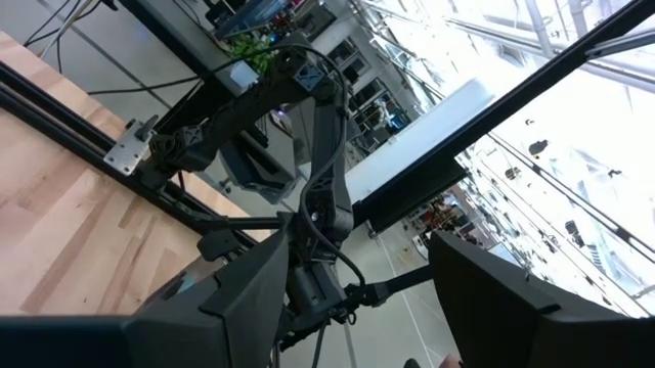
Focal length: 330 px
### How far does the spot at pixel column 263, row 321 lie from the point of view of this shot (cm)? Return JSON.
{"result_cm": 7.9}

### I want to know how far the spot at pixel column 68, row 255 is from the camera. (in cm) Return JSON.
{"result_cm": 45.4}

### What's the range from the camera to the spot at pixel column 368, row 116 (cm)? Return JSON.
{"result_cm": 494.9}

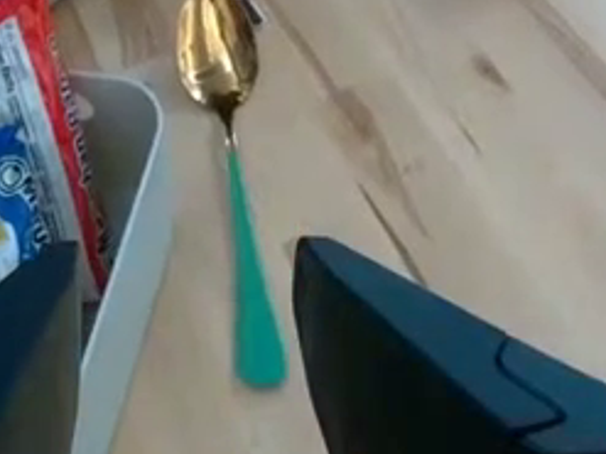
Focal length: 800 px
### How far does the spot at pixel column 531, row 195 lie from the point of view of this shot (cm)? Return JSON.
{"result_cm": 37.5}

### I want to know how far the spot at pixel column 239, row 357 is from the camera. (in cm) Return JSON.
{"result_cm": 34.1}

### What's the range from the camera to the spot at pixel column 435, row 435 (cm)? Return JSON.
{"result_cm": 8.1}

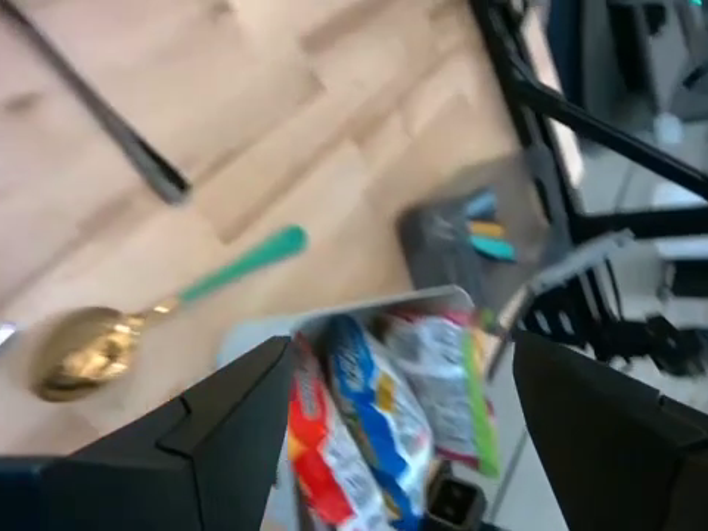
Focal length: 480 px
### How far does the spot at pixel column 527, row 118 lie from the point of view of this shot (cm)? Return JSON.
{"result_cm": 61.1}

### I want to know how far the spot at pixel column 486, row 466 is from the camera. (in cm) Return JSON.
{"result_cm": 31.3}

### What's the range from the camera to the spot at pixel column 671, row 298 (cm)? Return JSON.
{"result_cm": 406.8}

